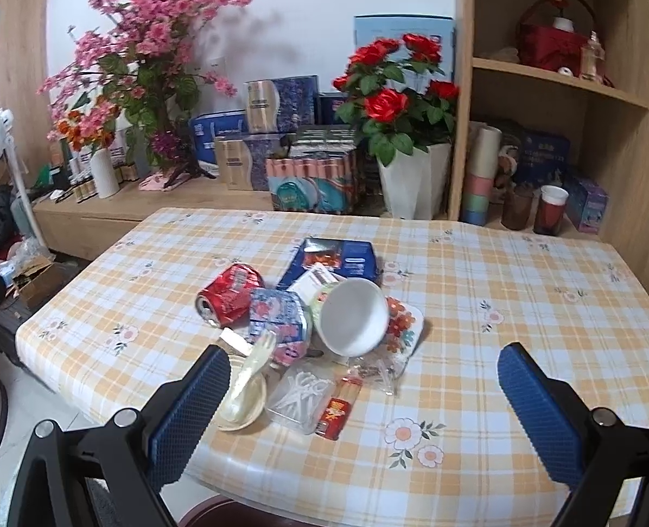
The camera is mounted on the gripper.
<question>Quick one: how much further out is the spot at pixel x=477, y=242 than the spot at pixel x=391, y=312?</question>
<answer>186 mm</answer>
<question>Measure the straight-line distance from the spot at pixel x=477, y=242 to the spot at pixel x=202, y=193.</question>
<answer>829 mm</answer>
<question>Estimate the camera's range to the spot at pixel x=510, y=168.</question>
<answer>748 mm</answer>
